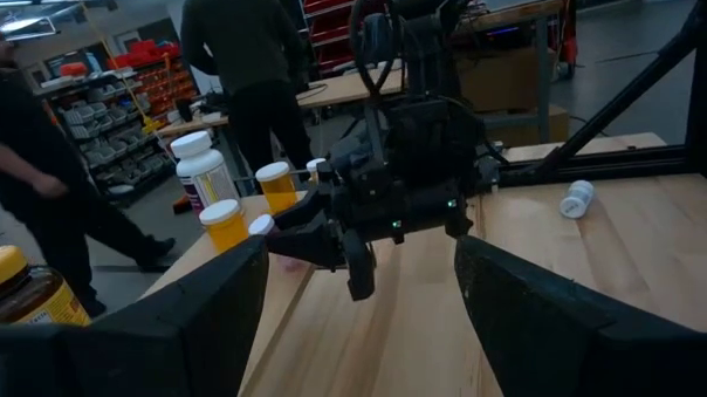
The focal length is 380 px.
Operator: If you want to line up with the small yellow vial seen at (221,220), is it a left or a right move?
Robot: Confirmed: left.
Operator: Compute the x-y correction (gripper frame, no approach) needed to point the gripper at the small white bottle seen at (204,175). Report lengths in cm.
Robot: Go 18.5 centimeters to the left and 9.8 centimeters down.
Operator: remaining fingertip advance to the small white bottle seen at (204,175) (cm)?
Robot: About 38.2 centimeters.
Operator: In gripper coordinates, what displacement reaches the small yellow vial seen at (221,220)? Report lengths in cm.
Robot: The hand-frame displacement from the fingertips to the small yellow vial seen at (221,220) is 13.6 centimeters to the left, 11.9 centimeters down and 28.4 centimeters forward.
